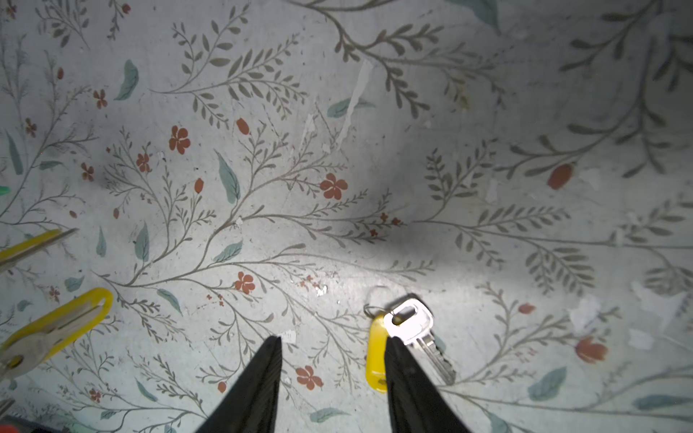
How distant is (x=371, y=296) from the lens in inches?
5.53

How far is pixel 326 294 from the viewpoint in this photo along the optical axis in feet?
0.486

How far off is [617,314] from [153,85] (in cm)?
27.1

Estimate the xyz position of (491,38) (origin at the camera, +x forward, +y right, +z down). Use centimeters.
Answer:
(10.2, 6.6, -6.8)

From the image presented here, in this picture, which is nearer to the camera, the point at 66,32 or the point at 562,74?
the point at 562,74

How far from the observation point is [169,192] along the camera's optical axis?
0.166 m

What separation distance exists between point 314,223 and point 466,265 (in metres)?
0.083

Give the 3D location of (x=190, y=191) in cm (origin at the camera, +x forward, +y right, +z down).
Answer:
(16.1, -9.5, -1.2)

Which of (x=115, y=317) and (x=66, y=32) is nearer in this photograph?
(x=66, y=32)

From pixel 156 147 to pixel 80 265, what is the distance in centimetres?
13.9

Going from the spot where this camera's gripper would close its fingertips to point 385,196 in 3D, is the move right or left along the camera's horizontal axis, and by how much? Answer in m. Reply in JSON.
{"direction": "right", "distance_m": 0.028}

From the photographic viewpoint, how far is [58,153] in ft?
0.619

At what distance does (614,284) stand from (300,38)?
0.593 feet

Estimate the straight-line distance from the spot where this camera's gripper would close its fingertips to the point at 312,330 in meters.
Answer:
0.067

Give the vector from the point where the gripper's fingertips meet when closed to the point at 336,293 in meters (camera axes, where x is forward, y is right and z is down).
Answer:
(0.052, 0.003, -0.004)

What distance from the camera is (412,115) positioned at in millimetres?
116

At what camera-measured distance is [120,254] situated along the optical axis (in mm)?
192

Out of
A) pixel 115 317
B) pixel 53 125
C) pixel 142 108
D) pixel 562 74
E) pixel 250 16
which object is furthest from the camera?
pixel 115 317

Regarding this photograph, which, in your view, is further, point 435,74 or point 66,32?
point 66,32

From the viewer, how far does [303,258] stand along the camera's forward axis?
148mm

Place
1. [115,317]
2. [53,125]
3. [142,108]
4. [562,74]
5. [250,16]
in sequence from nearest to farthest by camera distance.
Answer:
[562,74] → [250,16] → [142,108] → [53,125] → [115,317]

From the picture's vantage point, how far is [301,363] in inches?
6.45

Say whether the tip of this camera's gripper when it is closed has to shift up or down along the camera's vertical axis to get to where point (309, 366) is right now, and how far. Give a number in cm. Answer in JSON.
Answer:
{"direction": "down", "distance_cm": 4.7}

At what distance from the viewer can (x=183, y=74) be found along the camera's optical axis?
0.145m

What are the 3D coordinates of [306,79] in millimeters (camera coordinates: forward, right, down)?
(126, -14, -64)

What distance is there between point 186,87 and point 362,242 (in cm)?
13.6

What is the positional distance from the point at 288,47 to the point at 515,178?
0.125m
